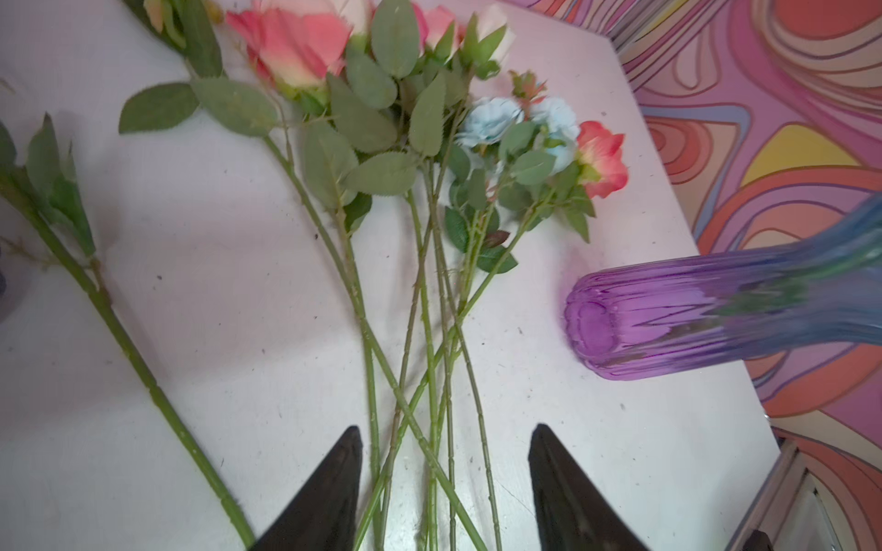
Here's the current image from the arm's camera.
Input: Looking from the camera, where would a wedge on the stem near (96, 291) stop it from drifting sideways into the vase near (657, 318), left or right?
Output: right
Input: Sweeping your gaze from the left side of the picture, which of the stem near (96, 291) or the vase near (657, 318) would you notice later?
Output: the vase
